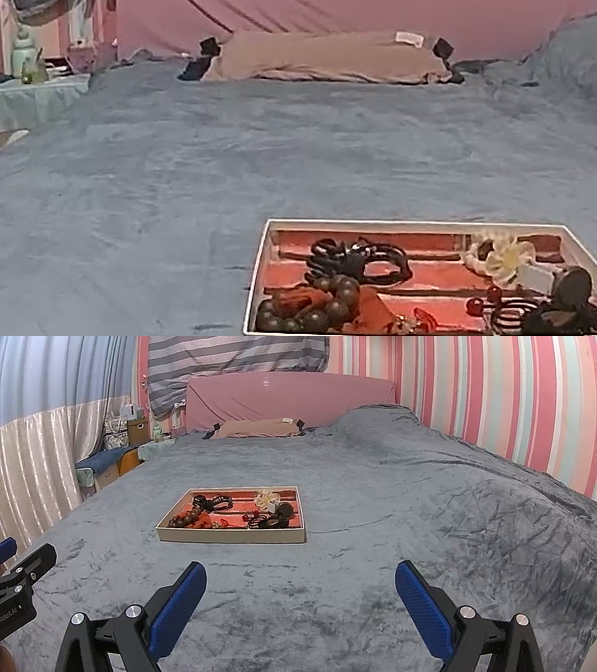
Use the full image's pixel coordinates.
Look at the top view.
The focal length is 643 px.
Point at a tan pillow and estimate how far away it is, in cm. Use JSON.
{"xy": [328, 56], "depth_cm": 183.8}
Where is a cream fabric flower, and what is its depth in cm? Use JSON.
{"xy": [499, 256], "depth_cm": 61.3}
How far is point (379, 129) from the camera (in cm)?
116.0
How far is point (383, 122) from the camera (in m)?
1.22
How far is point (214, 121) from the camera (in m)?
1.24
